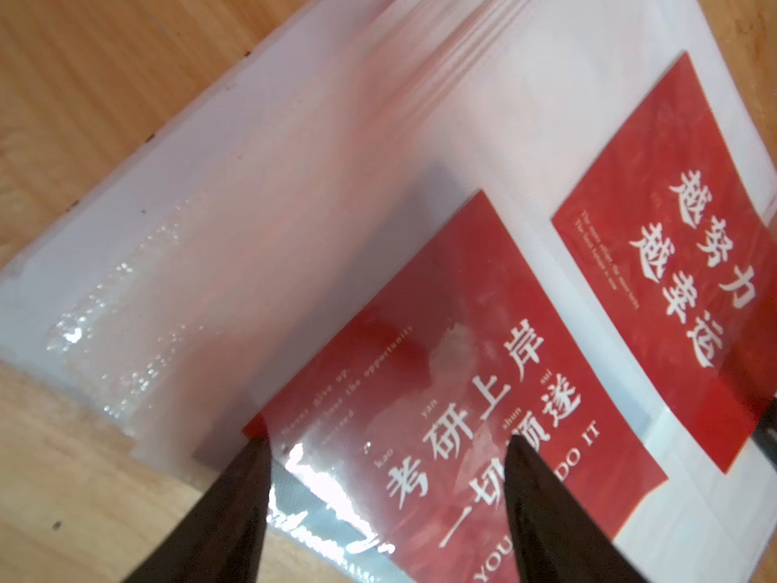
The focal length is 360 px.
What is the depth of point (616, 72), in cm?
14.0
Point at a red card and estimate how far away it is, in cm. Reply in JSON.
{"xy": [457, 365], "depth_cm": 12.4}
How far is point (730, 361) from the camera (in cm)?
17.4
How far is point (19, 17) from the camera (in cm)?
8.4
